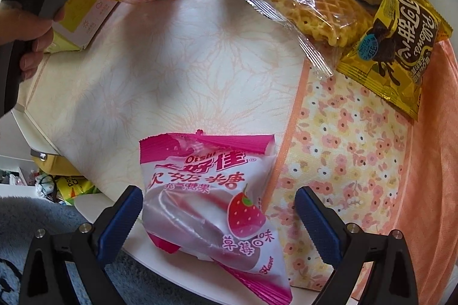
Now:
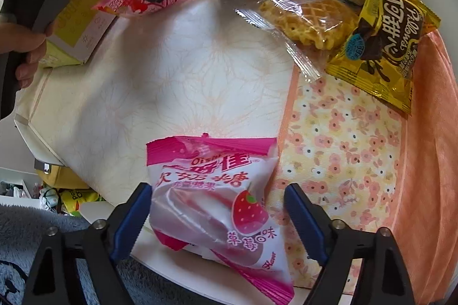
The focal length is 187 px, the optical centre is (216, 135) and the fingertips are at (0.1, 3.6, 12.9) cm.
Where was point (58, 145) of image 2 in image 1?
[54, 134]
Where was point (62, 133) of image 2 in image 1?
[58, 121]
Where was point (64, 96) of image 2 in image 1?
[62, 83]
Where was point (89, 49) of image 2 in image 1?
[90, 35]
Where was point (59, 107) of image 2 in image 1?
[56, 97]
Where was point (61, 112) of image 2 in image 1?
[58, 100]
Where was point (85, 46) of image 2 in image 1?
[85, 32]
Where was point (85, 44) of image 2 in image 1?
[85, 30]
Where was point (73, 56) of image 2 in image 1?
[72, 42]
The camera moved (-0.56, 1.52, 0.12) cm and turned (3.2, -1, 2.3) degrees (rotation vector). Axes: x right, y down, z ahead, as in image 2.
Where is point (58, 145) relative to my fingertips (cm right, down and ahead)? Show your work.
Match in image 1: (54, 134)
Lens distortion: too large to triangulate
Estimated depth ≈ 18.6 cm
Right of the camera ≈ -21.6 cm
Down from the camera ≈ 1.4 cm
From the fingertips = (right, down, depth) - fingertips = (-21.6, 1.4, 18.6) - (0.1, 3.6, 12.9) = (-21.7, -2.2, 5.7) cm
Would the fingertips close on that exact spot? no
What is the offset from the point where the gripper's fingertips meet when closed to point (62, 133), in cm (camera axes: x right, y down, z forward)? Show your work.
Match in image 1: (58, 121)
Lens distortion: too large to triangulate
Estimated depth ≈ 18.9 cm
Right of the camera ≈ -21.1 cm
Down from the camera ≈ -0.4 cm
From the fingertips = (right, down, depth) - fingertips = (-21.1, -0.4, 18.9) - (0.1, 3.6, 12.9) = (-21.2, -4.0, 6.0) cm
Would the fingertips close on that exact spot? no
